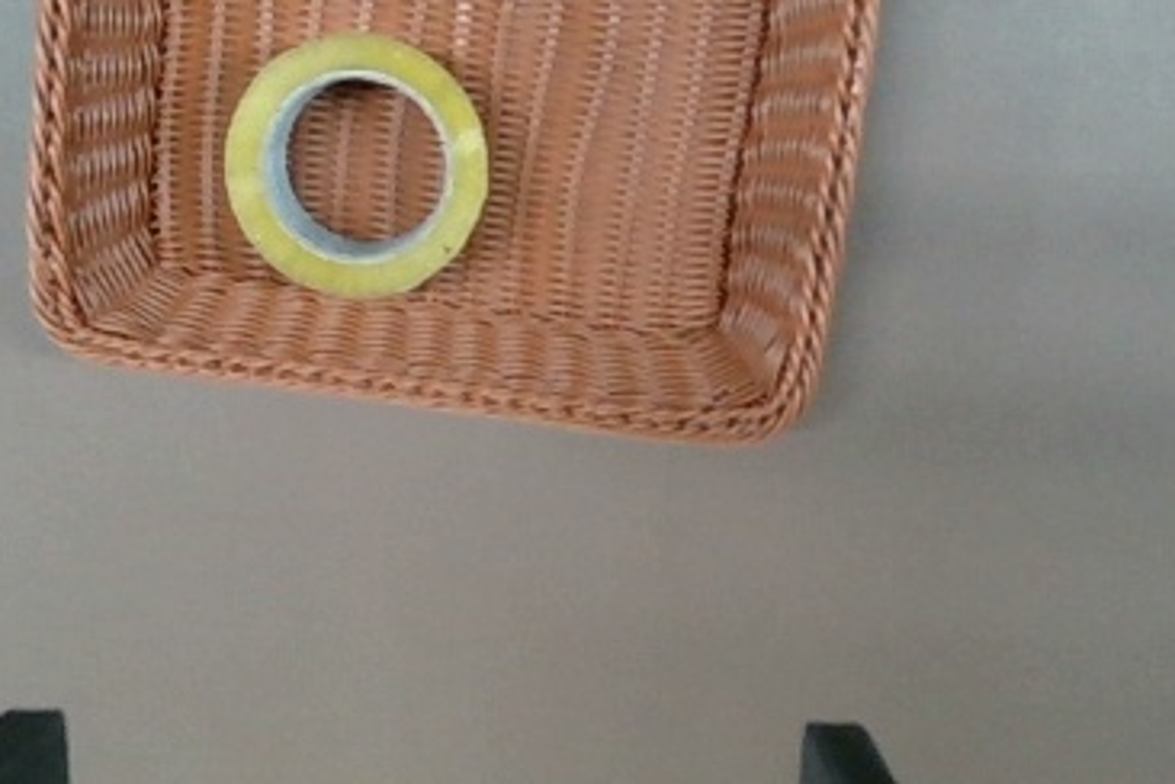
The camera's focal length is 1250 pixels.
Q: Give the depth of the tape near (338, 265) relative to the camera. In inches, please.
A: 21 inches
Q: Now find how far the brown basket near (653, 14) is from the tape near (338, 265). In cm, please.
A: 18 centimetres
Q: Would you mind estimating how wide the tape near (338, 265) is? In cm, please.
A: 11 centimetres
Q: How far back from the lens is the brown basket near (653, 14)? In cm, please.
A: 57 centimetres
